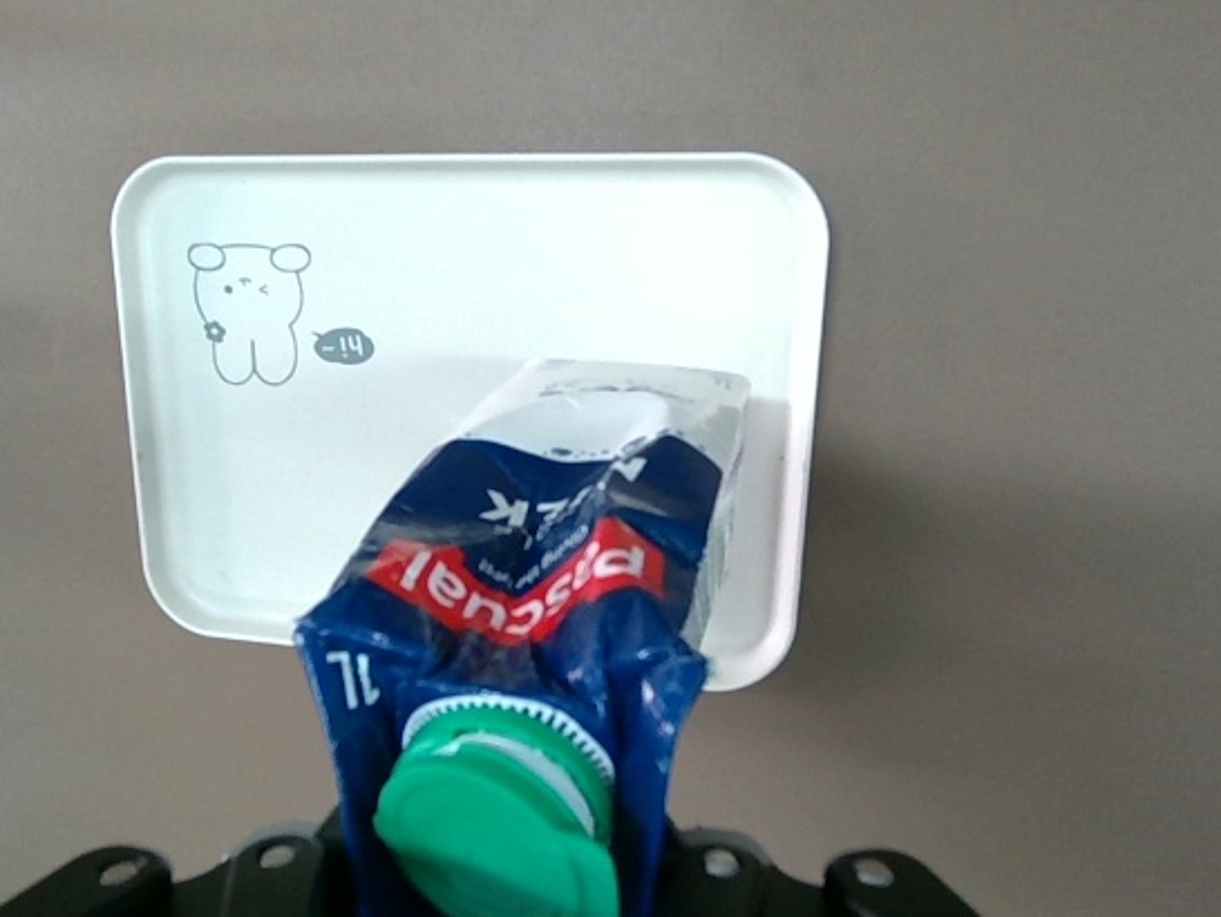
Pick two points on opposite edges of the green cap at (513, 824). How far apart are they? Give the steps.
Real size ≈ 3.2 cm
Endpoints: (374, 824), (609, 824)
Apparent size = 609 - 374 = 235 px
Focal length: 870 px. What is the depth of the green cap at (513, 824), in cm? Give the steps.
Distance from the camera = focal length · real size / apparent size = 870 · 3.2 / 235 = 11.8 cm
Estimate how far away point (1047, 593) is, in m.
0.35
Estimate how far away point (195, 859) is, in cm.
46.8
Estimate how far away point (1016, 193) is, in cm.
32.3
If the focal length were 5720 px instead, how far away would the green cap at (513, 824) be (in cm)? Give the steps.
Distance from the camera = focal length · real size / apparent size = 5720 · 3.2 / 235 = 77.9 cm
